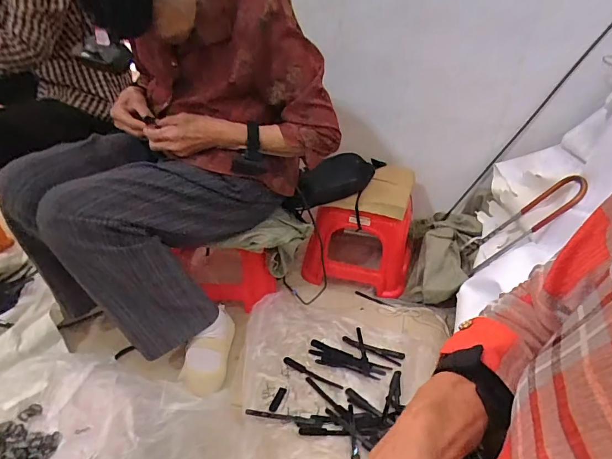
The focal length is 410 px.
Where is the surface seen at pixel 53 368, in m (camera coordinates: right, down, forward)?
(-0.389, 0.216, 0.674)

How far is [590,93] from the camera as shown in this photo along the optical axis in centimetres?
110.8

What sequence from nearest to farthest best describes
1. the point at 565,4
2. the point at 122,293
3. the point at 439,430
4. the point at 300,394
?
the point at 439,430 < the point at 122,293 < the point at 300,394 < the point at 565,4

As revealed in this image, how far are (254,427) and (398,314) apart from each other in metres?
0.504

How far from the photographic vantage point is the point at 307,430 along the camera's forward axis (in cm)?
81.3

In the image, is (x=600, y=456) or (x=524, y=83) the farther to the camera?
(x=524, y=83)

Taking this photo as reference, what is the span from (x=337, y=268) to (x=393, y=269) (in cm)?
20.6

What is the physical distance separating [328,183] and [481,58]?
516 mm

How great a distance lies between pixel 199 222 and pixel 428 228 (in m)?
0.737

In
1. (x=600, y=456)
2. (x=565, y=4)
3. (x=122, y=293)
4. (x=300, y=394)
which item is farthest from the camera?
(x=565, y=4)

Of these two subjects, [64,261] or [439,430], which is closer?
[439,430]

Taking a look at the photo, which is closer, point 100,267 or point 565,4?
point 100,267

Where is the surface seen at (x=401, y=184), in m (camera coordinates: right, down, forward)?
(0.287, -0.135, 1.194)

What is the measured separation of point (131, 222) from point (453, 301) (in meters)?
0.859

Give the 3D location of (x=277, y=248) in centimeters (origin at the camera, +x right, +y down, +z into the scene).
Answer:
(-6.5, 4.6, 97.0)

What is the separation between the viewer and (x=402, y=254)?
1222 millimetres

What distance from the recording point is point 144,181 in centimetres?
74.4

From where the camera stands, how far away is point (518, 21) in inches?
38.49

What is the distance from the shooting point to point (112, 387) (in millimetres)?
660

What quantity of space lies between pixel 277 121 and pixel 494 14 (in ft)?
1.835

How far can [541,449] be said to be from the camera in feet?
0.580

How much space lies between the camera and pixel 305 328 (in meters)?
1.046

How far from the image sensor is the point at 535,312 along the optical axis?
31.1cm
